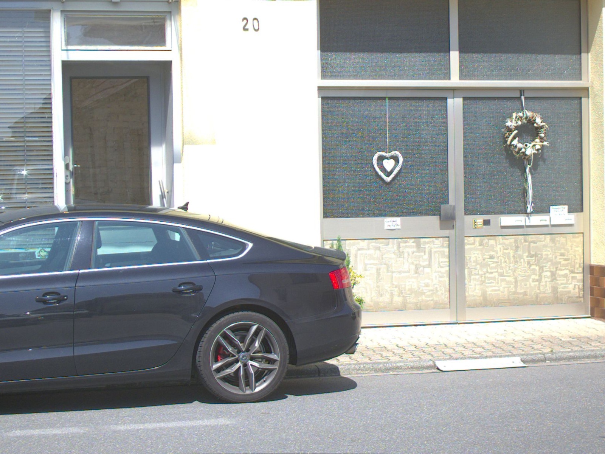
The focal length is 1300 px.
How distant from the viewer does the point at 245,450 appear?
7313 mm

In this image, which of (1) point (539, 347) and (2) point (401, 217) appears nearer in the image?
(1) point (539, 347)

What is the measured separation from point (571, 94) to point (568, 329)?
2330 mm

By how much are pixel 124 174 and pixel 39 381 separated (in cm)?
719

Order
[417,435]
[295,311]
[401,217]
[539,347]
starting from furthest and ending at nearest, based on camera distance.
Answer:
[401,217] > [539,347] > [295,311] > [417,435]

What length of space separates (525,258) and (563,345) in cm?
134

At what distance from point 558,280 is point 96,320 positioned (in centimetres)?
591

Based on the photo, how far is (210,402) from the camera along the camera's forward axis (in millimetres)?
9318

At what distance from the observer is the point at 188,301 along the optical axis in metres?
8.76

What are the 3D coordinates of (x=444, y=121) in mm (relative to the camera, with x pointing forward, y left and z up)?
(12624, -1376, 1020)

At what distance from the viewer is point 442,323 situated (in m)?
12.6

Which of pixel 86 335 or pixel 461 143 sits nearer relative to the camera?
pixel 86 335

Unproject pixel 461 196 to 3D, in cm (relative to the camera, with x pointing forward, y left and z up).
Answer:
(1271, -156, 30)

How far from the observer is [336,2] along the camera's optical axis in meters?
12.4

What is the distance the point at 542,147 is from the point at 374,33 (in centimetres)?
201

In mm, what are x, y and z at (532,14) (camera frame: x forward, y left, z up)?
(12824, -2271, 2081)

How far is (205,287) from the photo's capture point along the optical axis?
8.77m

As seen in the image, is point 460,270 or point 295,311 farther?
point 460,270

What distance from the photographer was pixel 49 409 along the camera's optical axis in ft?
30.2

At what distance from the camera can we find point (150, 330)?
876 centimetres

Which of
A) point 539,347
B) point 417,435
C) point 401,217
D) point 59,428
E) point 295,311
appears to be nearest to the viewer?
point 417,435

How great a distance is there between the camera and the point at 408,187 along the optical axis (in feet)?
41.1

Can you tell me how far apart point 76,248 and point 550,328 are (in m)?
5.61
